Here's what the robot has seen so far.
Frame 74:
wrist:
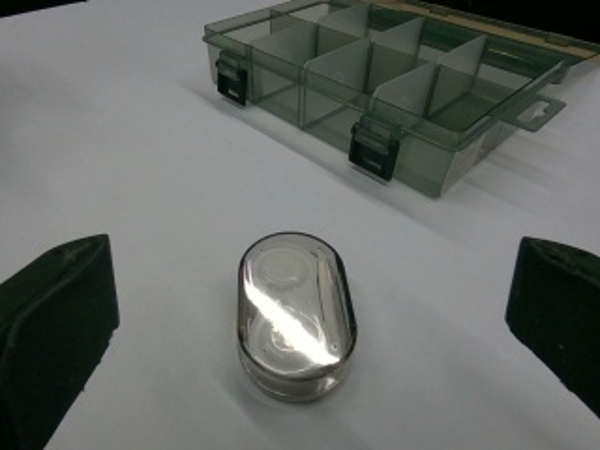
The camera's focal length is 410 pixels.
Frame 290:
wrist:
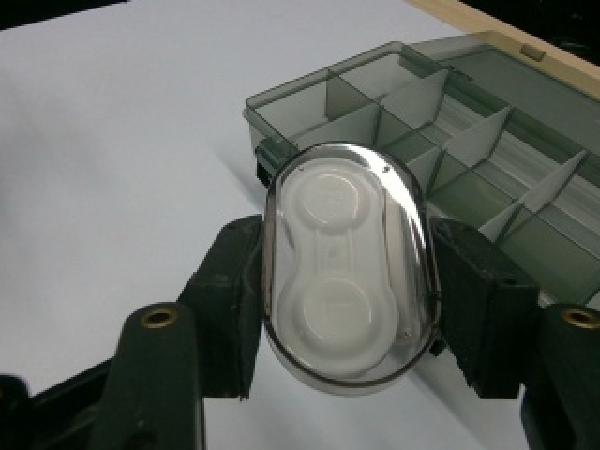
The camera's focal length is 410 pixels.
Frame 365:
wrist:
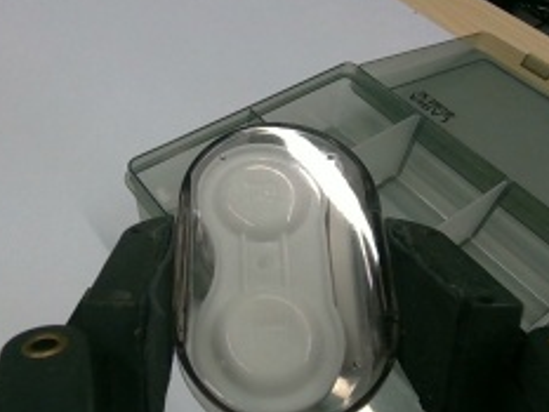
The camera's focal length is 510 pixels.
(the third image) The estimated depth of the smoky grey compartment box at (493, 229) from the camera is 24.0 cm.
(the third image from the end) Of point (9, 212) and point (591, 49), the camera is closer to point (9, 212).
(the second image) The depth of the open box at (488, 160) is 26.5 cm.
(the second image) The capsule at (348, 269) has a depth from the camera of 7.9 cm.
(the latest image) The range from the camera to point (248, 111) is 23.4 cm.
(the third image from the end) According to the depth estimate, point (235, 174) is 22.4 cm from the camera.
